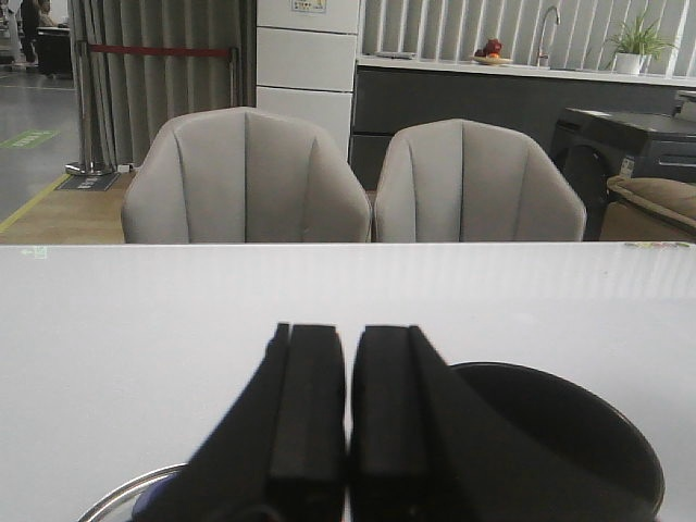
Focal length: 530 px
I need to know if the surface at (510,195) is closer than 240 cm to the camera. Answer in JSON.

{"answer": true}

